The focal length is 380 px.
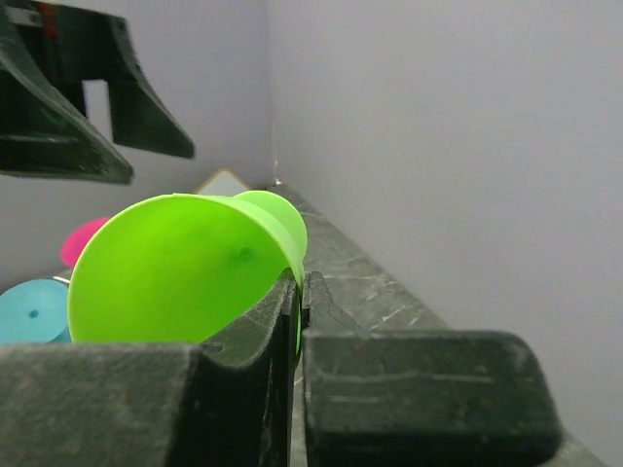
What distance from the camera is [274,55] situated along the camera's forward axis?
885mm

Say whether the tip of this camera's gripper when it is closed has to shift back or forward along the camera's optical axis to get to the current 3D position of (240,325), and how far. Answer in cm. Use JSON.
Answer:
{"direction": "back", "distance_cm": 6.1}

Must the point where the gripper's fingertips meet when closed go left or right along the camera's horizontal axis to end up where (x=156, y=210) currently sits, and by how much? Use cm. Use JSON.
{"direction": "left", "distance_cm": 6.4}

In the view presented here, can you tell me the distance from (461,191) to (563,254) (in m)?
0.17

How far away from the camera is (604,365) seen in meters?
0.54

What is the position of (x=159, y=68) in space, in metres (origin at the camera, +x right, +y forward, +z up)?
(-0.315, 0.750, 0.320)

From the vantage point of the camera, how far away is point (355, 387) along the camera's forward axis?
3.4cm

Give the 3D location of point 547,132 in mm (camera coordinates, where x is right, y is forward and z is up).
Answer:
(288, 478, 123)

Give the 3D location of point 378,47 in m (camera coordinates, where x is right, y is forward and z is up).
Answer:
(0.099, 0.638, 0.308)

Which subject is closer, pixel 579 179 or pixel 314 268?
pixel 579 179

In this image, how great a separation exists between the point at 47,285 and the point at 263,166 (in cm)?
73.0

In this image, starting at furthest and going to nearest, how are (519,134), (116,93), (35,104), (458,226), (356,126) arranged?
(356,126) > (458,226) > (519,134) > (116,93) > (35,104)

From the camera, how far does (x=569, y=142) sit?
461 millimetres

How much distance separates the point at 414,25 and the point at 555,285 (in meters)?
0.44

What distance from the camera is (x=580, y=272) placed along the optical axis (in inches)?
20.26

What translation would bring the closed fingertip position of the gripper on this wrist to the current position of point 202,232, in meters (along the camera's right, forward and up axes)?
(-0.055, 0.042, 0.016)

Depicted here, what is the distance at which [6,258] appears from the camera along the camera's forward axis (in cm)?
76.9

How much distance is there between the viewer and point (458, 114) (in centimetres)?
56.8

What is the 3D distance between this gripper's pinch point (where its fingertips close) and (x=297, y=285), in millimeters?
21

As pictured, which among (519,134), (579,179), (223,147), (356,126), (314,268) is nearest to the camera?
(579,179)

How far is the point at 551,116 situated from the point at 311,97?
505 millimetres

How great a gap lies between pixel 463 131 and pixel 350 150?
0.28 metres

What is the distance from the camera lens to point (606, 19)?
0.39m

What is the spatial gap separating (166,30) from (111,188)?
346 mm

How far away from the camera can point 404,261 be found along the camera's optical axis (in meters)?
0.81

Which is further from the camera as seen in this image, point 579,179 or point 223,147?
point 223,147

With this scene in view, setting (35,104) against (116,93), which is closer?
(35,104)
